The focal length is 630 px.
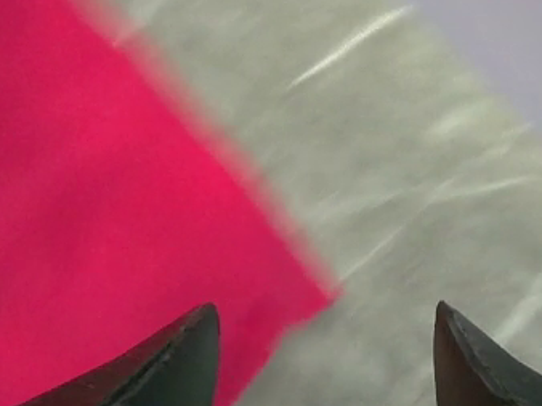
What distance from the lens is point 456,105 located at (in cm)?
28.3

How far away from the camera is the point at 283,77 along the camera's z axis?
253 mm

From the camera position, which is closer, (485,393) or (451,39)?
(485,393)

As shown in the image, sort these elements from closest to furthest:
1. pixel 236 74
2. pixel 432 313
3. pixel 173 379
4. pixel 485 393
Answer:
pixel 485 393 → pixel 173 379 → pixel 236 74 → pixel 432 313

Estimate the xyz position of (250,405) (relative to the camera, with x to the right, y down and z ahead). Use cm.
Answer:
(-0.7, 7.5, 23.3)

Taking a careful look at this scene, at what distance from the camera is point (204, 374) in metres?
0.135

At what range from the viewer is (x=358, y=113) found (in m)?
0.263

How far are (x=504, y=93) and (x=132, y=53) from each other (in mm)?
170

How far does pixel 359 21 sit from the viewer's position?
26.9 cm

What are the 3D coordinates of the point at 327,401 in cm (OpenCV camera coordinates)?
(2.3, 7.9, 24.4)

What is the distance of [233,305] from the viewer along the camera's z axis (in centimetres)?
23.4

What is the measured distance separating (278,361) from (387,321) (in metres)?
0.051

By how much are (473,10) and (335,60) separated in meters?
0.063

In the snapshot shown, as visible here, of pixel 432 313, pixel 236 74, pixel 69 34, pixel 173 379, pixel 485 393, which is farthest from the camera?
pixel 432 313

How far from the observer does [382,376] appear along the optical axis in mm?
254

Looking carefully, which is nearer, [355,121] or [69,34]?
[69,34]

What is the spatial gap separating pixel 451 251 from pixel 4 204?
177 mm

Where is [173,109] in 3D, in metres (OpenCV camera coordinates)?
(-0.034, -0.033, 0.235)

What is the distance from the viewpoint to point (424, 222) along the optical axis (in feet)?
0.885

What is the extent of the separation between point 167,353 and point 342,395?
15.0 centimetres

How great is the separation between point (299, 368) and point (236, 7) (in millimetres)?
141

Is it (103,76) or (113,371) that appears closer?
(113,371)

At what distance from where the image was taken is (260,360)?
23.6 centimetres
